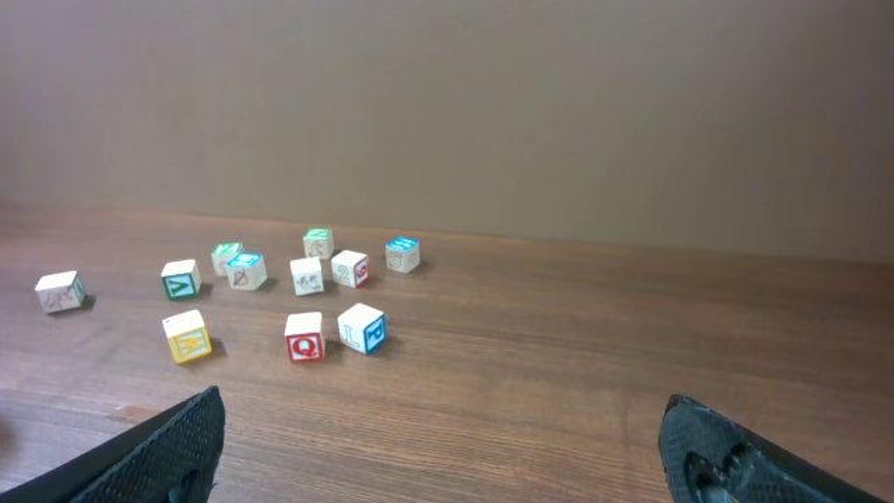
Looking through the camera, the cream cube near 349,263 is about 19.3 in away.
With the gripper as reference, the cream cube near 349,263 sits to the left.
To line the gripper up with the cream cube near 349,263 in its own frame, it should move 4.0 in left and 5.7 in down.
